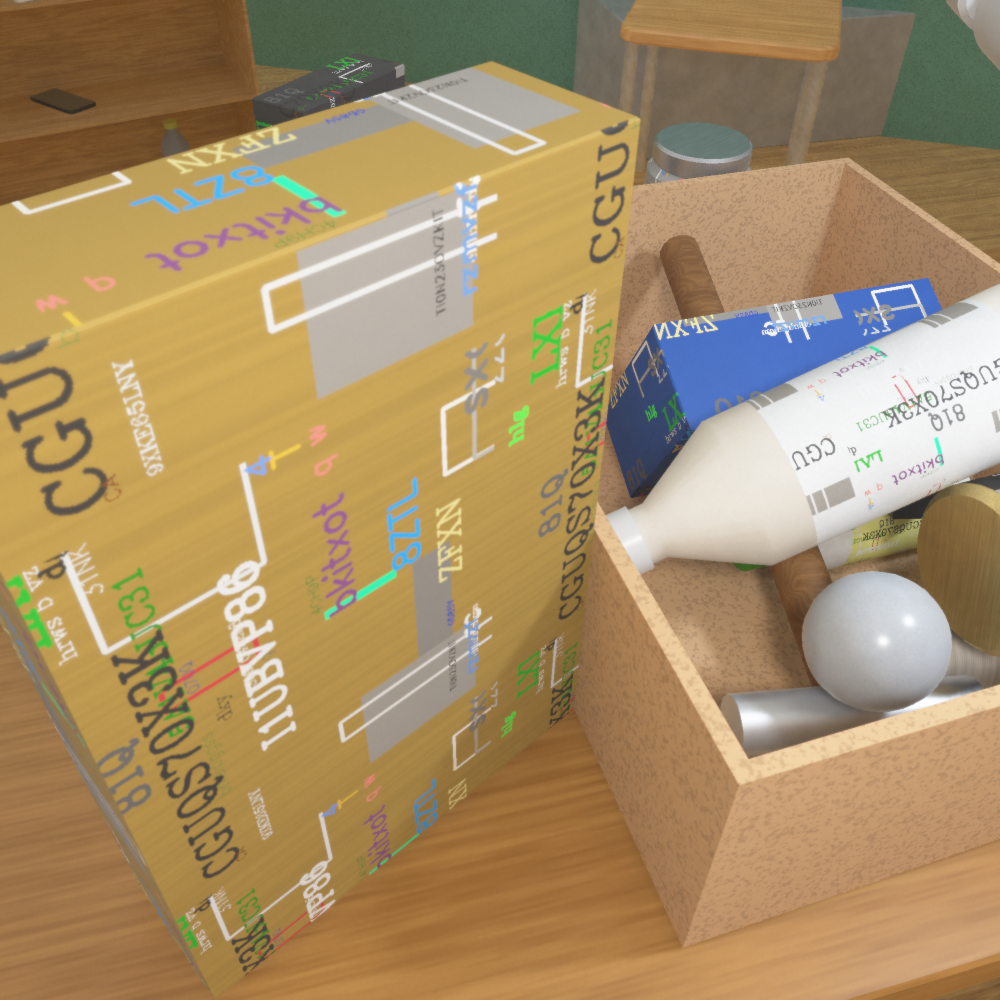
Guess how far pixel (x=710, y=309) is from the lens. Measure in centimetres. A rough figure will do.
55 centimeters
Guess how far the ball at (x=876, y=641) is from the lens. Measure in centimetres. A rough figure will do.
36 centimeters
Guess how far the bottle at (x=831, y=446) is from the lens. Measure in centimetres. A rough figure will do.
38 centimeters
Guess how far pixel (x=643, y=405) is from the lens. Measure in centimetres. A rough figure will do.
51 centimeters
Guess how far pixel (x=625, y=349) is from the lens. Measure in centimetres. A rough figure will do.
68 centimeters
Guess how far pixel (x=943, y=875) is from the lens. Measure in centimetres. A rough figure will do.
40 centimeters
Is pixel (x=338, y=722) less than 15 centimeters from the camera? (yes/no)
no
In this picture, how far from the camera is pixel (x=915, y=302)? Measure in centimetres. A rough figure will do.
51 centimeters
